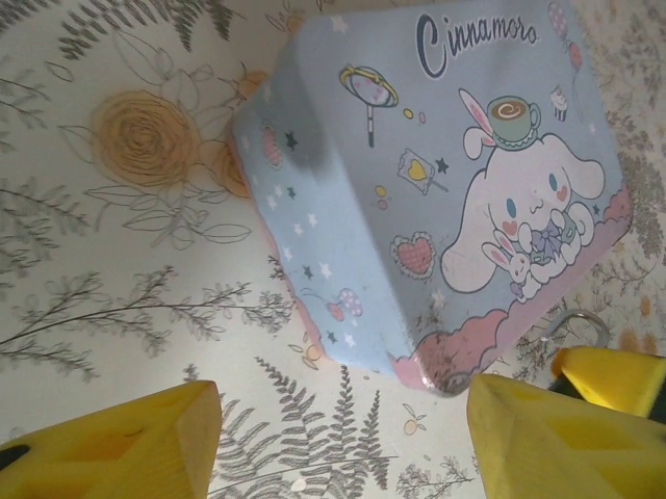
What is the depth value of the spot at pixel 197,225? Somewhere near 16.8cm.
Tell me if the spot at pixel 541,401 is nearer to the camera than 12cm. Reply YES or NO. YES
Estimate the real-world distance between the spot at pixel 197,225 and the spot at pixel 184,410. Estimated: 10.6cm.
